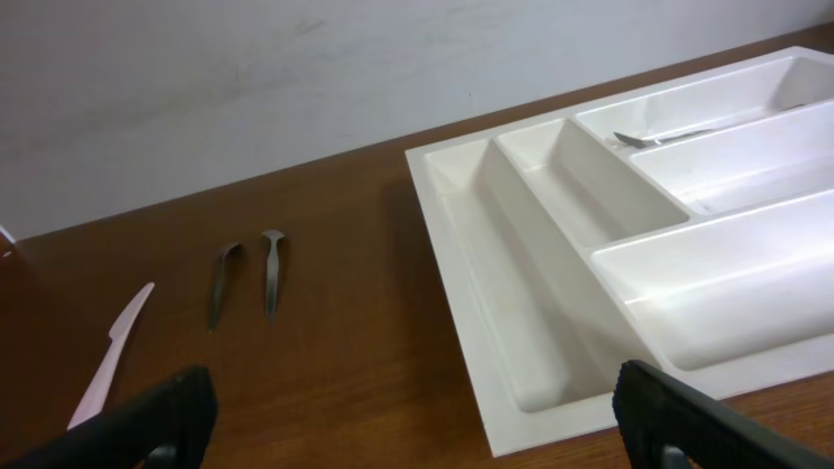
Which has fewer pixel columns between it and the image's left edge: the metal utensil seen at (270, 233) or the pale pink knife seen at (91, 404)?
a: the metal utensil b: the pale pink knife
b: the pale pink knife
Sweeping across the image from its right edge, which of the pale pink knife seen at (91, 404) or the metal utensil seen at (270, 233) would the gripper draw level with first?
a: the pale pink knife b: the metal utensil
b: the metal utensil
In top-left-origin pixel coordinates, would checking whether the y of the pale pink knife seen at (91, 404) is below the y of the metal utensil seen at (270, 233) numerically return true?
a: yes b: no
b: no
